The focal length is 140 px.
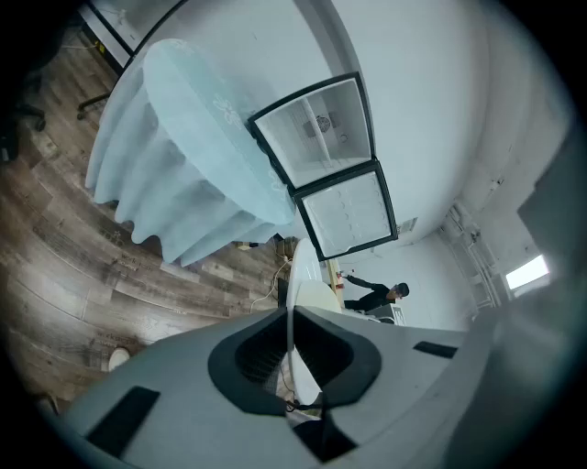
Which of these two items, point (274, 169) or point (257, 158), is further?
point (274, 169)

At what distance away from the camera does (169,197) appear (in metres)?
0.226

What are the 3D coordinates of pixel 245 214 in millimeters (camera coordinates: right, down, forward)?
(-122, -52, 339)

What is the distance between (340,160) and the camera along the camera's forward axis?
2.085ft

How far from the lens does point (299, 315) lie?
0.093 m

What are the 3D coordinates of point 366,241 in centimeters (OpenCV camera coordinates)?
(38.1, 3.3, 67.1)

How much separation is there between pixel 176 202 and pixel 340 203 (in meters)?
0.629

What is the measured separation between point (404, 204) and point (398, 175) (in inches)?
21.77

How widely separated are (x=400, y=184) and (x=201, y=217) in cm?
176.8

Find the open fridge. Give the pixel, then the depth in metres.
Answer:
(334, 165), 0.637 metres

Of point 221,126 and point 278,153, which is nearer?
point 221,126

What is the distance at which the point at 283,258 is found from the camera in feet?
6.544

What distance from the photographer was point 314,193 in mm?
643

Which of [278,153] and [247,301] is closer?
[278,153]

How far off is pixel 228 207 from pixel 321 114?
667 mm

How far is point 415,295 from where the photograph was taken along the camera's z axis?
73.50 inches

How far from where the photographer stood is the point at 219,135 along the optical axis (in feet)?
0.933

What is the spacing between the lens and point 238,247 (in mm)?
1234
